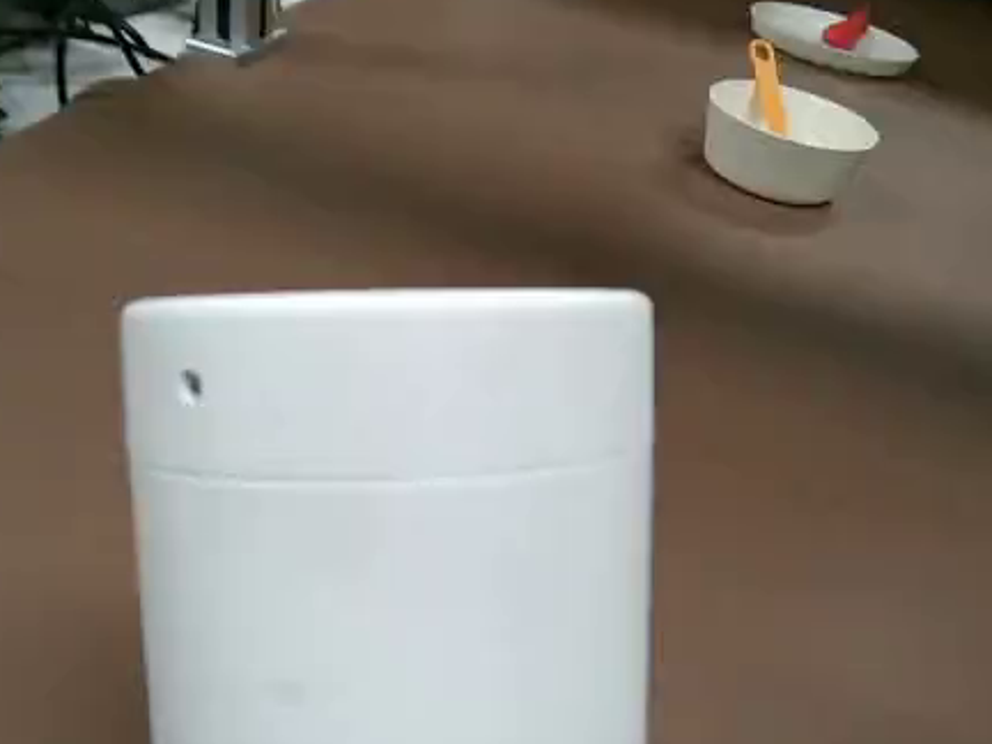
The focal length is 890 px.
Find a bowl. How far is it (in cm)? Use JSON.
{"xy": [797, 168], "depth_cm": 57.9}
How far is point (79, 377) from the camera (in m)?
0.342
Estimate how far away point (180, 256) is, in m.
0.420
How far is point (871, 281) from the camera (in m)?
0.536
